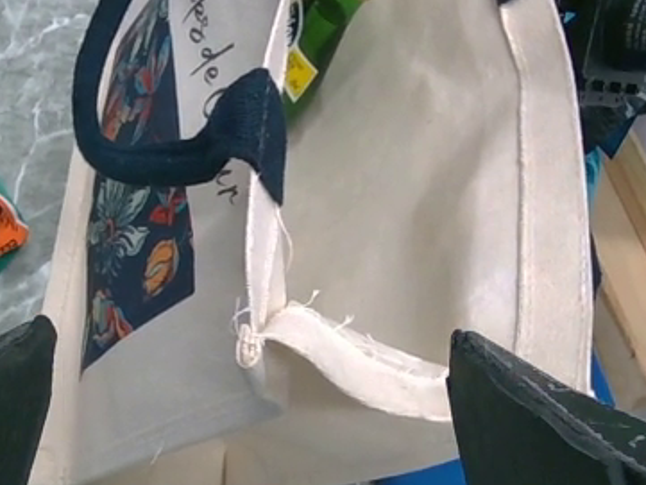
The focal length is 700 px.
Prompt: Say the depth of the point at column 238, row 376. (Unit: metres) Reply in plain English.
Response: Relative to the camera, the point at column 238, row 376 sits at a depth of 0.246 m.

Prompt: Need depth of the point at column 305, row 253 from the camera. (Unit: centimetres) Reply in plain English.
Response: The z-distance from the camera to the point at column 305, row 253 is 45.0 cm.

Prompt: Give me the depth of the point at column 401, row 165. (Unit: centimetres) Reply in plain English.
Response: From where the picture was taken, the point at column 401, row 165 is about 41.3 cm away.

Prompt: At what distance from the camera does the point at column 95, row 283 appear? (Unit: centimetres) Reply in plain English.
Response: The distance between the lens and the point at column 95, row 283 is 36.2 cm.

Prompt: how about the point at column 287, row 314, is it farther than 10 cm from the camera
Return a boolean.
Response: true

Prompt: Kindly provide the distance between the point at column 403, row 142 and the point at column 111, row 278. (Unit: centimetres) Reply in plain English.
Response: The real-world distance between the point at column 403, row 142 and the point at column 111, row 278 is approximately 18.9 cm.

